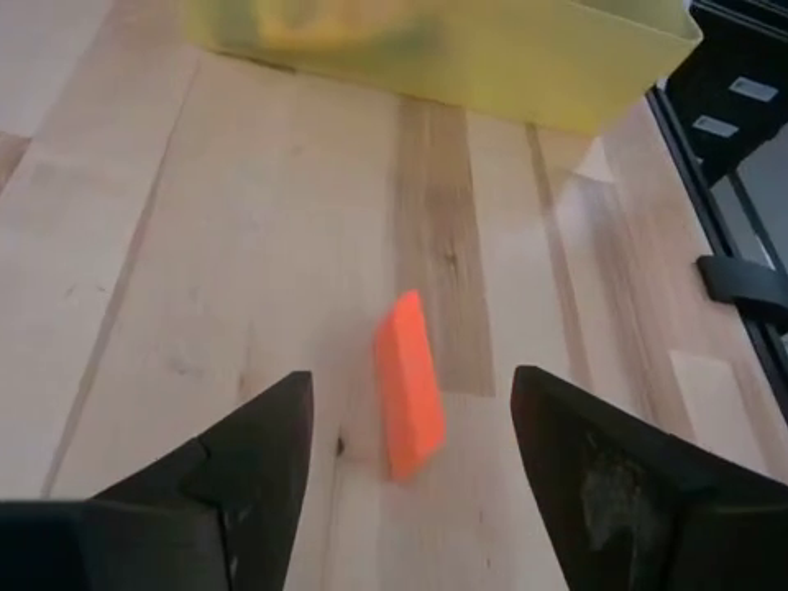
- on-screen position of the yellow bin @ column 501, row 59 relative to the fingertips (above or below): above
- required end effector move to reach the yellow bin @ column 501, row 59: right 52 mm; up 78 mm; forward 186 mm
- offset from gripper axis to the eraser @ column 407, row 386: right 1 mm; down 29 mm
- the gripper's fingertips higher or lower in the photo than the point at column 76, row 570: higher
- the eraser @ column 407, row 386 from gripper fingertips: 63 mm
